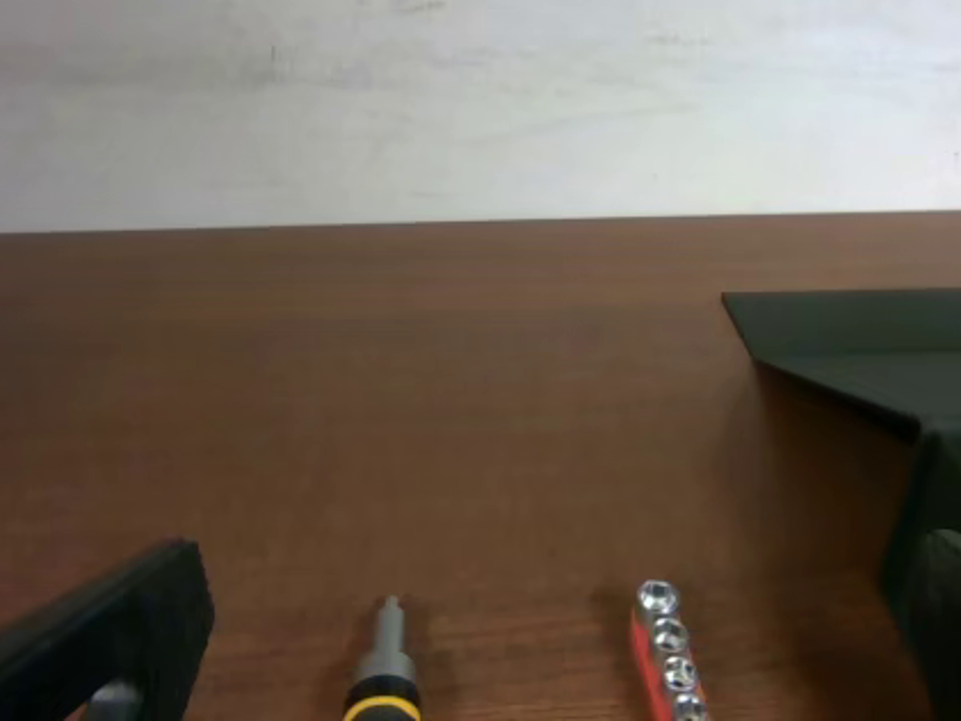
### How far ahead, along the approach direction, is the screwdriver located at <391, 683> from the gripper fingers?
About 0.092 m.

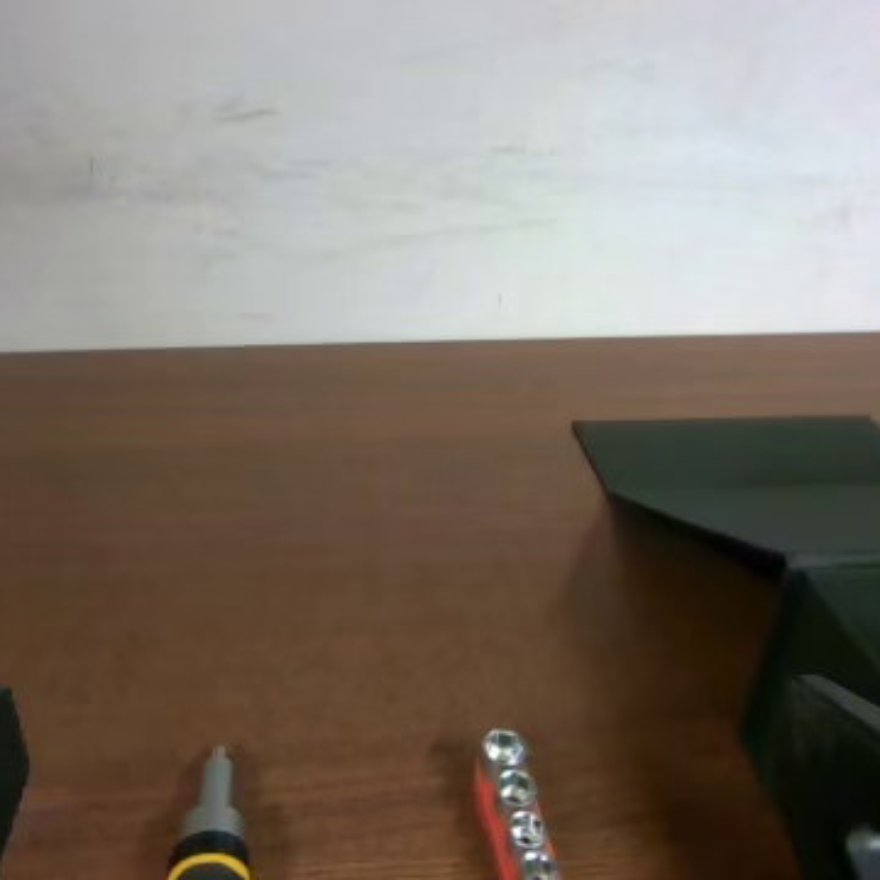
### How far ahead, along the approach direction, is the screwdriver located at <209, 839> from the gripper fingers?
About 0.092 m.

